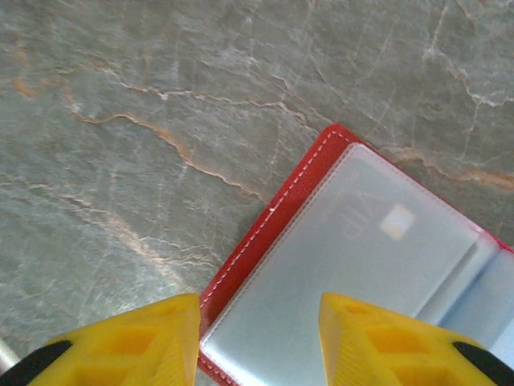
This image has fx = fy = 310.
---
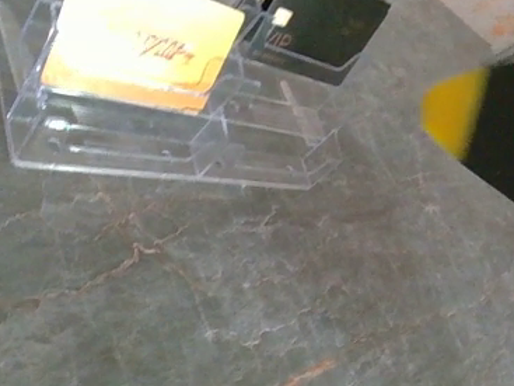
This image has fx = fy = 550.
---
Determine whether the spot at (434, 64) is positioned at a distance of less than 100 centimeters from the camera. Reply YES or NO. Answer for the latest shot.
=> YES.
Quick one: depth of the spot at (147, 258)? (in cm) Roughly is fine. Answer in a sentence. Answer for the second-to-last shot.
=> The estimated depth of the spot at (147, 258) from the camera is 13 centimeters.
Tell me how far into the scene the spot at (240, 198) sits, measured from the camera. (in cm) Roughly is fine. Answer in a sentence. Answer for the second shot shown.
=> From the lens, the spot at (240, 198) is about 32 centimeters away.
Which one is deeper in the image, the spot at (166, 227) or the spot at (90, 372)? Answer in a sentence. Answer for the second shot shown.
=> Ranking the spot at (90, 372) and the spot at (166, 227) by depth, the farther comes out as the spot at (166, 227).
